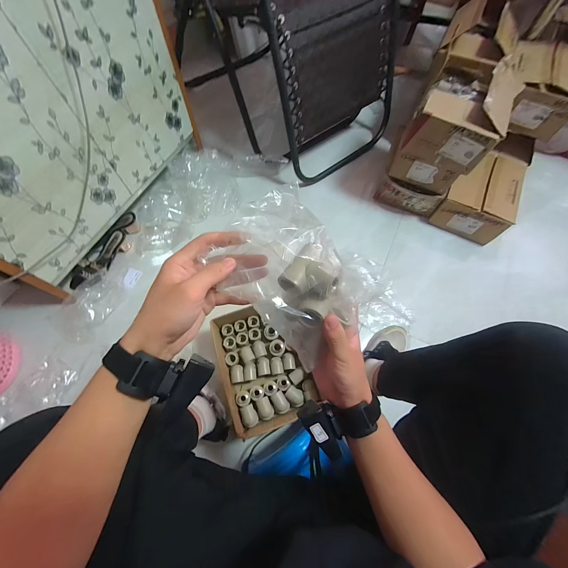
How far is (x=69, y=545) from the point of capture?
217 mm

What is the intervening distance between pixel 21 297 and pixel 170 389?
0.96m

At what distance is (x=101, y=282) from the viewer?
83.8 cm

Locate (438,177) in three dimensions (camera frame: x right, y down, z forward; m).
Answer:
(0.506, -0.351, 0.866)

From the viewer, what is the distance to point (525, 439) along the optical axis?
0.32 metres

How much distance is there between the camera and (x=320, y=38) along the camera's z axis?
79.7 centimetres

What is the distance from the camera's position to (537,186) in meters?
1.38

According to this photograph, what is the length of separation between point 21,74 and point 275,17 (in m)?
0.61

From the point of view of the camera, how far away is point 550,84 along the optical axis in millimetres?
797

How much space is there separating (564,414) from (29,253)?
41.62 inches

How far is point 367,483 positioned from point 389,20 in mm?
1311

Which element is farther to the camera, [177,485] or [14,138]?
[14,138]

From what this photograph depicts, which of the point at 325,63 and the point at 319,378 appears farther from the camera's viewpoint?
the point at 325,63

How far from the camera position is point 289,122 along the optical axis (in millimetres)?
860

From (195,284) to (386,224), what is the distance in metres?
0.94

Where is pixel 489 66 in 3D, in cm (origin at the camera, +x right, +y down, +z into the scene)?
(61.7, -65.4, 79.4)

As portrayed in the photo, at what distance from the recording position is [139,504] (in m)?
0.30

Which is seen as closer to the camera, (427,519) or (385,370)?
(427,519)

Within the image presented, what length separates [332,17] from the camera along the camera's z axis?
0.79 meters

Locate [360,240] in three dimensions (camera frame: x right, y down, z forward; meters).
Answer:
(0.295, -0.168, 1.022)

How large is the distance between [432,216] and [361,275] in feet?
1.40

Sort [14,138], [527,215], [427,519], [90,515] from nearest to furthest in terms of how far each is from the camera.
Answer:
[90,515] < [427,519] < [14,138] < [527,215]

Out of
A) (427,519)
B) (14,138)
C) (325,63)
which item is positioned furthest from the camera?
(325,63)
